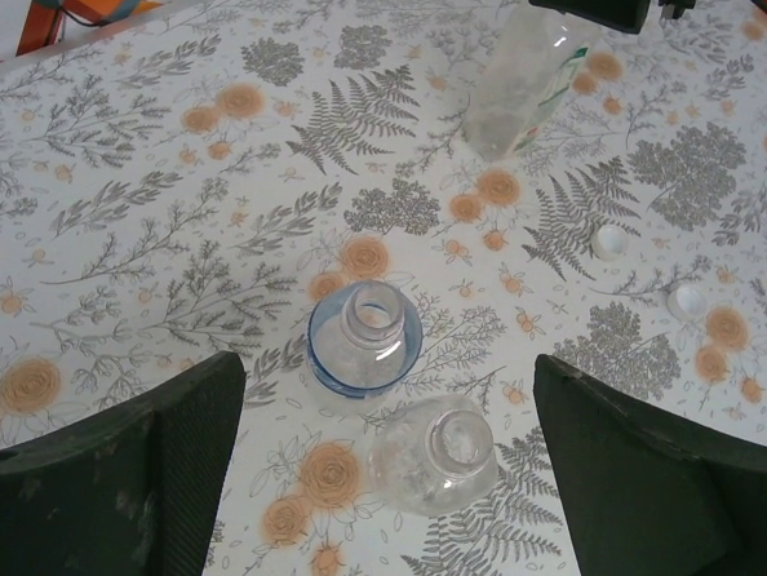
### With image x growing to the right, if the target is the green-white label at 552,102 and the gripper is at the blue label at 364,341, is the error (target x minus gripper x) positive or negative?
positive

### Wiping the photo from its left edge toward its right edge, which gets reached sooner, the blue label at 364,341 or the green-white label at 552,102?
the blue label

